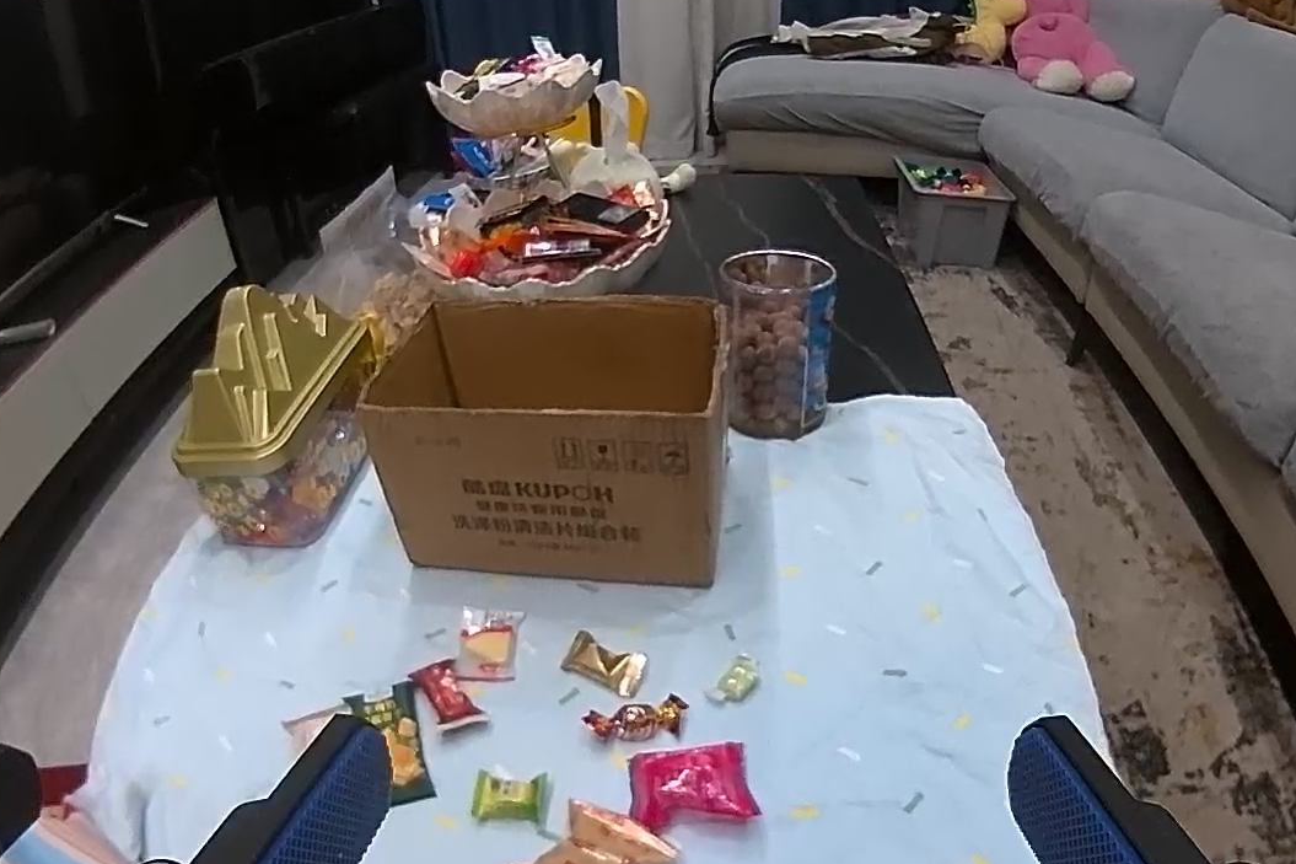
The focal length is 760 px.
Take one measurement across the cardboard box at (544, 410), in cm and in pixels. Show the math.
Real size ≈ 20.7 cm
Edges: (537, 574), (549, 301)
Size in the image = sqrt((549 - 537)^2 + (574 - 301)^2) = 273 px
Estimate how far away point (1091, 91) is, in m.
1.886
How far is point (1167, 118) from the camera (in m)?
1.699
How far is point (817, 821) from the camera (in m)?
0.402
